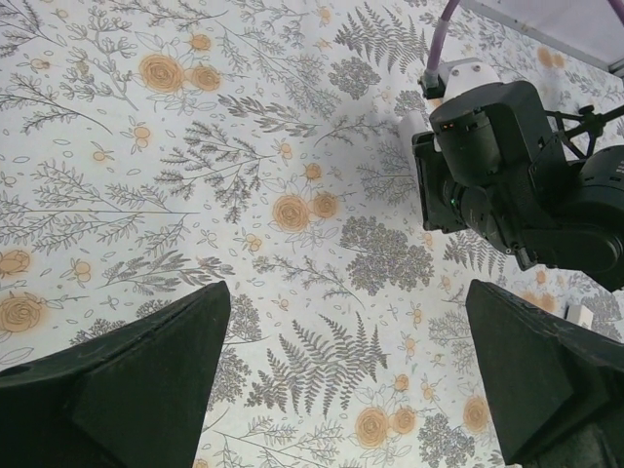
Prompt: Whether the floral-print table cover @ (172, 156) is to the gripper's right.
Response: Nope

Prompt: How far in front of the end effector tip, along its axis, is the floral-print table cover?
Response: Still 22.8 centimetres.

